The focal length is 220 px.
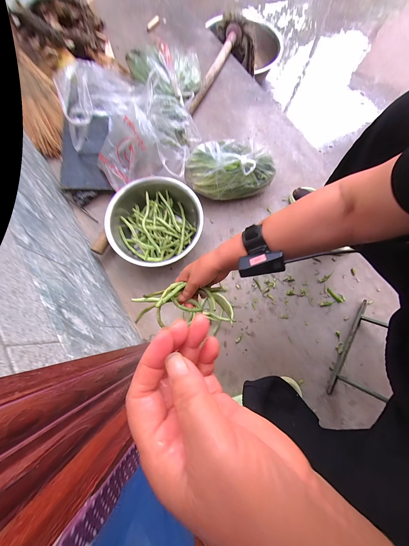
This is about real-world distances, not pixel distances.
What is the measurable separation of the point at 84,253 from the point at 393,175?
2.041 ft

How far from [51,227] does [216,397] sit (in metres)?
0.495

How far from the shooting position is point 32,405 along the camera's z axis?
0.563 feet

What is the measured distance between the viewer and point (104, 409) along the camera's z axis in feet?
0.886

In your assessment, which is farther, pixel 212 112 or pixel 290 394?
pixel 212 112

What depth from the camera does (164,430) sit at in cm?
12.7

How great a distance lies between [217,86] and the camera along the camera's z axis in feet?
2.761

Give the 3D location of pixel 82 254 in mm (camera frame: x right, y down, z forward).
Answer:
(-311, -47, 564)

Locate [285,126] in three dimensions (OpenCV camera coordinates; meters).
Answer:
(0.300, -0.538, 0.814)

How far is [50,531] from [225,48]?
1260 millimetres

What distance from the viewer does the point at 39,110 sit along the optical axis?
730mm

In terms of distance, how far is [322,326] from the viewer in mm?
639

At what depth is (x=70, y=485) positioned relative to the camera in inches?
7.18

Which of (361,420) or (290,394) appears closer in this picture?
(290,394)

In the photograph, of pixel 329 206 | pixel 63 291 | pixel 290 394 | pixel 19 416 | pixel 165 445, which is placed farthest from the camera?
pixel 290 394

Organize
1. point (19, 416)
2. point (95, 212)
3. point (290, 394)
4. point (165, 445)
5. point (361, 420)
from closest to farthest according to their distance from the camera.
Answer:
point (165, 445) < point (19, 416) < point (290, 394) < point (361, 420) < point (95, 212)

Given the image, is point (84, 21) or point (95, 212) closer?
point (95, 212)

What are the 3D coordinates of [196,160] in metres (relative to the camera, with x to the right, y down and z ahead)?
(-0.023, -0.332, 0.655)

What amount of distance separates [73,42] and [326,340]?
1291 millimetres

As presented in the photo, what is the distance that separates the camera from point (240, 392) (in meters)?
0.589

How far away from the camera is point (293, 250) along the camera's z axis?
35.0cm

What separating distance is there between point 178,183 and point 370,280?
25.28 inches

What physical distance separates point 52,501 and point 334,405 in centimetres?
65.8
